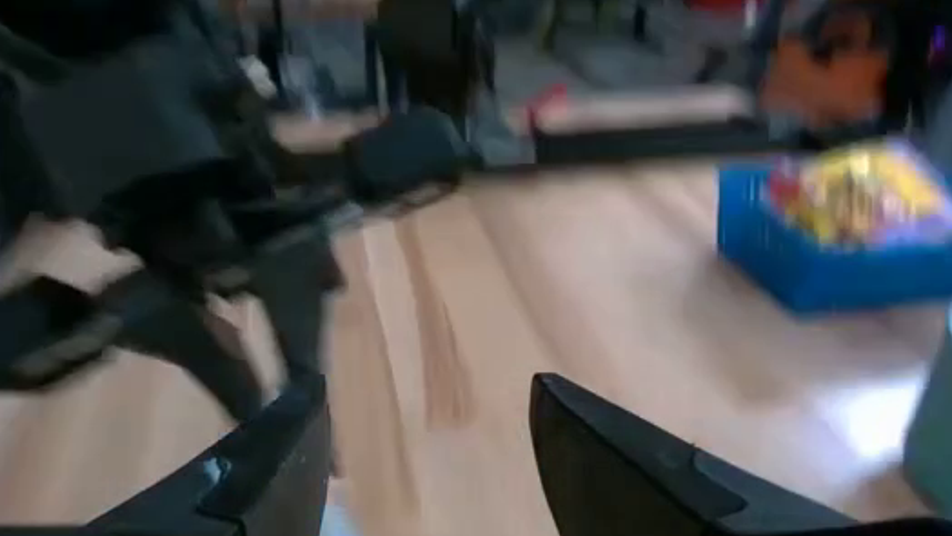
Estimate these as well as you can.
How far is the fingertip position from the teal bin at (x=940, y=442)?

Approximately 10.6 inches

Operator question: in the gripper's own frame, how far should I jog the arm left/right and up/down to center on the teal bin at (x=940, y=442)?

8.8 inches right and 3.4 inches down

